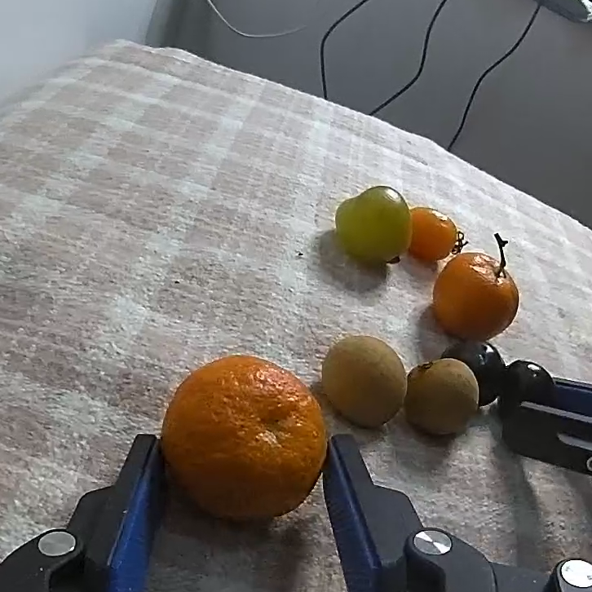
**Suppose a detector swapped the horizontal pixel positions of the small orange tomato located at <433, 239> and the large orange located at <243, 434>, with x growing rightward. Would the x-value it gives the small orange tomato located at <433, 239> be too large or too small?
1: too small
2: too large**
1: too small

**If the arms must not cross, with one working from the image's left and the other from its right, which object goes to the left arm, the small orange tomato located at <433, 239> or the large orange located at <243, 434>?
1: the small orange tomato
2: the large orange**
2: the large orange

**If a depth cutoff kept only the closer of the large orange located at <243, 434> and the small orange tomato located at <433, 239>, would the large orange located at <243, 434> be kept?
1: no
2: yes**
2: yes

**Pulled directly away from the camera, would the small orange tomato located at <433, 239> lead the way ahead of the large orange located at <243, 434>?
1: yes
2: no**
1: yes

